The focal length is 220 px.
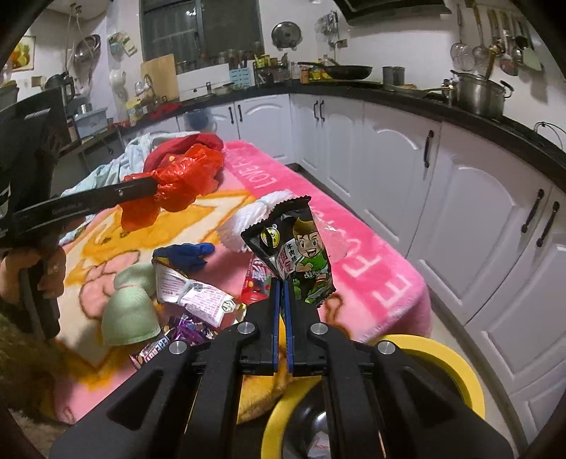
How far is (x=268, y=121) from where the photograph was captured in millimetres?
1452

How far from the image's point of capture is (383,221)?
911mm

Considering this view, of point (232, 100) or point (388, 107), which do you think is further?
point (232, 100)

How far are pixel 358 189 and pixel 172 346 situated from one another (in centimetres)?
108.6

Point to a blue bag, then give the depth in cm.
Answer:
(188, 252), 25.5 cm

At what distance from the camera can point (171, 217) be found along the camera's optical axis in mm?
391

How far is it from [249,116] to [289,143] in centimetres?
38.3

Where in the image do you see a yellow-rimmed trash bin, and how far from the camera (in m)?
(442, 364), 0.178 m

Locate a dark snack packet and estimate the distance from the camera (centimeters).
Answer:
[294,247], 12.1 centimeters

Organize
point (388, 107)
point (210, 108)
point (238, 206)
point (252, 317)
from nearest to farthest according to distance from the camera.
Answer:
point (252, 317) → point (238, 206) → point (388, 107) → point (210, 108)

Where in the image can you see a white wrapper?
[198, 297]

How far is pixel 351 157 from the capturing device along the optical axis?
3.274 feet

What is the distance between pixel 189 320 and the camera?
19.7 cm

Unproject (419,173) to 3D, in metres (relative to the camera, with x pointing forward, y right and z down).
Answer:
(0.621, 0.477, -0.199)

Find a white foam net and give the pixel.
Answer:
(255, 215)

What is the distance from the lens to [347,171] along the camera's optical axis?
1.077 m

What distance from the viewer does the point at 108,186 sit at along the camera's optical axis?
13.5cm

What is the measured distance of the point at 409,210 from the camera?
0.725 metres

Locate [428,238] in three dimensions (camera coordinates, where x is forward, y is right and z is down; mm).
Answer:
(662, 537, 24)

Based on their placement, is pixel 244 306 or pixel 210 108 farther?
pixel 210 108

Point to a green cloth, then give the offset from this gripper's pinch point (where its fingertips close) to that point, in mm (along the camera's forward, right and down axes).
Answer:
(129, 311), offset (55, -168, 52)

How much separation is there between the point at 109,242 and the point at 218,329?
0.351 meters

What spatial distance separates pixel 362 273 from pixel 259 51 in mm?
2188
